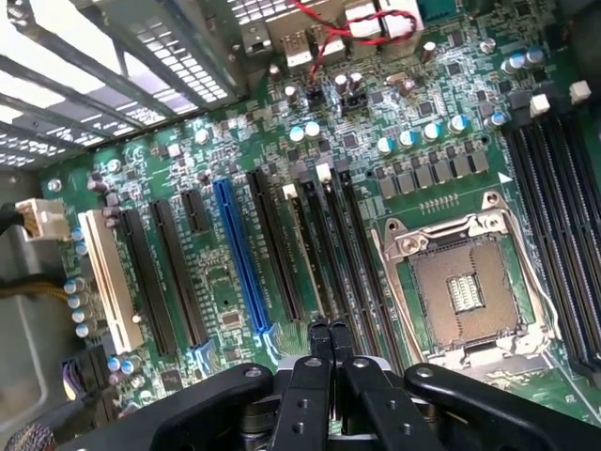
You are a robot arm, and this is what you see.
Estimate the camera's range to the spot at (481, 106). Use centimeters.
roughly 20.3 centimeters
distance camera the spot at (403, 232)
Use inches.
roughly 8.2 inches
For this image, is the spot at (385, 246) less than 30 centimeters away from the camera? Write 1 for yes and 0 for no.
1
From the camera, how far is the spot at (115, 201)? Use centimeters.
roughly 22.5 centimeters
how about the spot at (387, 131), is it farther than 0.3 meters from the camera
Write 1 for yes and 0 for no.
0
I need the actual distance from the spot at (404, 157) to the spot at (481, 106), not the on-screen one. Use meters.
roughly 0.050 meters
